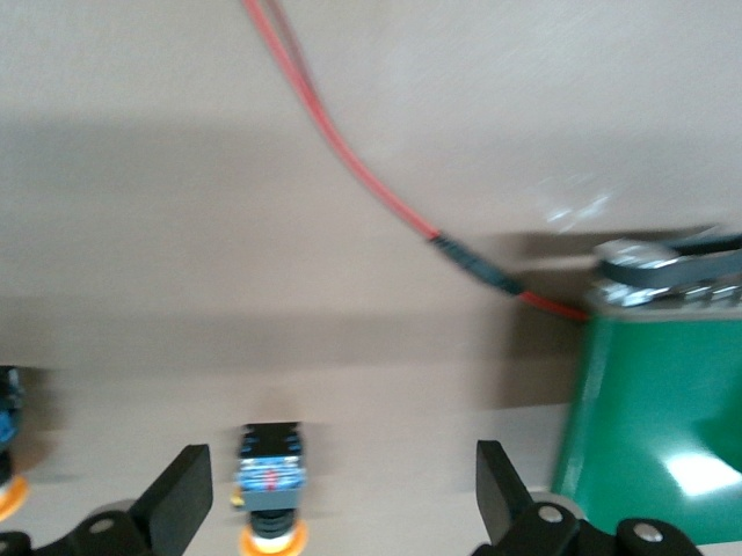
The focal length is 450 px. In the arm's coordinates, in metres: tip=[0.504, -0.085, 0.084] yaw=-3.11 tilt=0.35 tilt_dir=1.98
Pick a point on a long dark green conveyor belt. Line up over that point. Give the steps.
Long dark green conveyor belt: at (661, 441)
Where the gripper would land: (332, 329)
Offset right in the image ≈ 0.159 m
Offset up in the image ≈ -0.043 m
Image right, in the arm's axes = (cos(yaw), sin(yaw)) = (cos(-3.11), sin(-3.11)) = (-1.000, -0.032)
Image up, in the arm's axes = (-sin(yaw), cos(yaw)) = (0.032, -1.000)
Move = offset right × image right + offset up × image up = 0.159 × (-1.000, -0.032) + (-0.043) × (0.032, -1.000) = (-0.160, 0.038) m
Goal = tip + move = (0.504, -0.085) + (-0.160, 0.038) = (0.344, -0.047) m
Distance to move = √((-0.160)² + 0.038²) = 0.164 m
Already lined up (within 0.02 m)? 0.164 ≥ 0.02, so no
